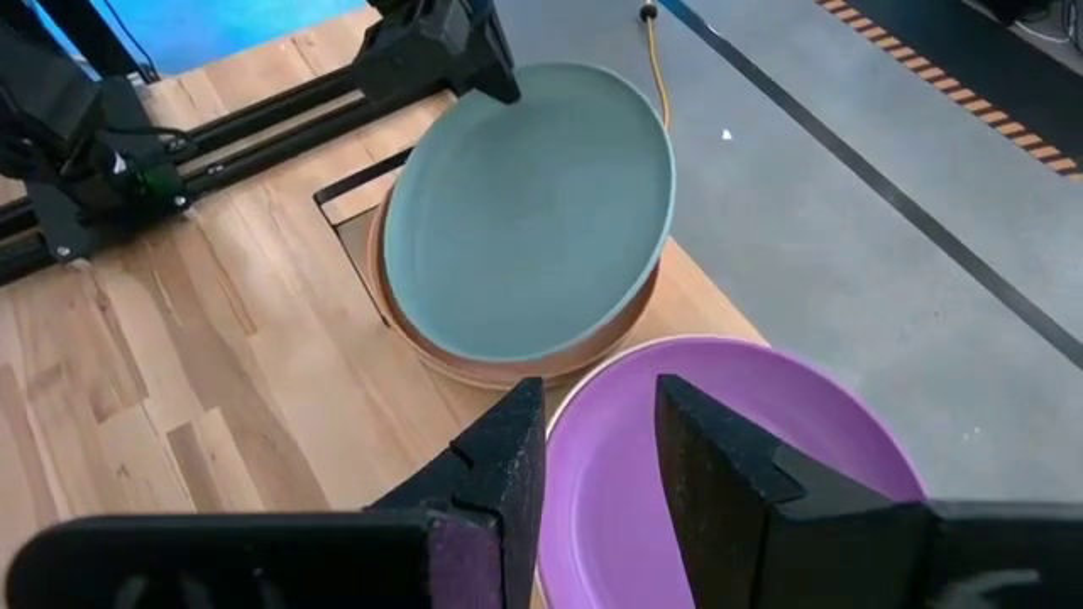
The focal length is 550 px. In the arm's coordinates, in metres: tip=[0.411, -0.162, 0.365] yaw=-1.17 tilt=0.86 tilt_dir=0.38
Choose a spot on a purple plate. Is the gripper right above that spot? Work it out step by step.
Purple plate: pixel (606, 552)
Spot straight below the gripper: (563, 523)
Offset right in the picture ≈ 0.021 m
Offset up in the picture ≈ -0.013 m
Picture right, in the arm's axes = (cos(yaw), sin(yaw)) = (cos(-1.17), sin(-1.17)) = (0.390, -0.921)
Picture up, in the arm's axes = (-sin(yaw), cos(yaw)) = (0.921, 0.390)
Move = offset right × picture right + offset up × picture up = 0.021 × (0.390, -0.921) + (-0.013) × (0.921, 0.390) = (-0.004, -0.024) m
New position = tip + move = (0.411, -0.162) + (-0.004, -0.024) = (0.407, -0.186) m
Length of the move = √((-0.004)² + (-0.024)²) = 0.024 m
Lined up (within 0.02 m)? 0.024 ≥ 0.02, so no
